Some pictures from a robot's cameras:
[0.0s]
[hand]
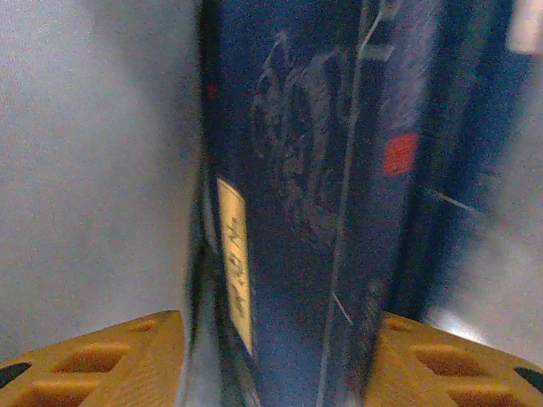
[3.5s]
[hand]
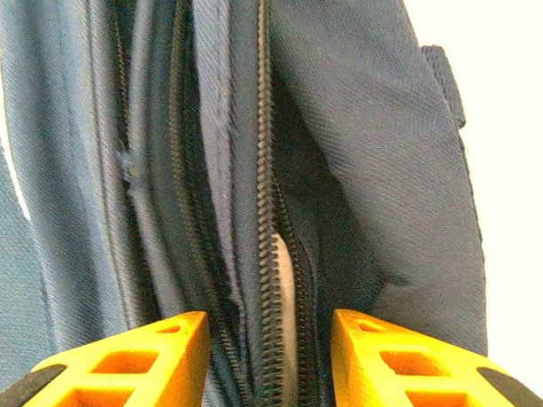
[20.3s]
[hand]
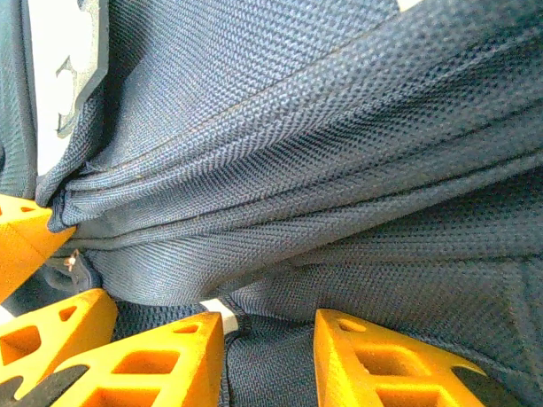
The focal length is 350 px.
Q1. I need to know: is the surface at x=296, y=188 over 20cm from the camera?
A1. No.

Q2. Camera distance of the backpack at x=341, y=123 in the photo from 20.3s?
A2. About 5.6cm.

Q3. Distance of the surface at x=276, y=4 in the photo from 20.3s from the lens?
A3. About 5.7cm.

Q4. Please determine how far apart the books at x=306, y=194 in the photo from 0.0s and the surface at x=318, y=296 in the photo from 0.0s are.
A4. About 2.5cm.

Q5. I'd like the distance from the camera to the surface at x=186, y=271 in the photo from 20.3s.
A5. About 8.3cm.

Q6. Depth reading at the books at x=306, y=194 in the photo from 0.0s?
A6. About 8.0cm.

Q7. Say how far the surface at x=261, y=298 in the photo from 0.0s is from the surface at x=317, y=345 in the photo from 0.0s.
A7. About 2.9cm.

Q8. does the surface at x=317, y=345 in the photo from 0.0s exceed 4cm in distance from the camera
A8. Yes.

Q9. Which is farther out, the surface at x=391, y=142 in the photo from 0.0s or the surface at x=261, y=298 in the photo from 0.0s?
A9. The surface at x=261, y=298 in the photo from 0.0s.

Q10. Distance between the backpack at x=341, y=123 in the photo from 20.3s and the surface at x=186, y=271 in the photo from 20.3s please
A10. About 5.1cm.

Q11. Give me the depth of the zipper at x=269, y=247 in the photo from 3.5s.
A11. About 7.8cm.

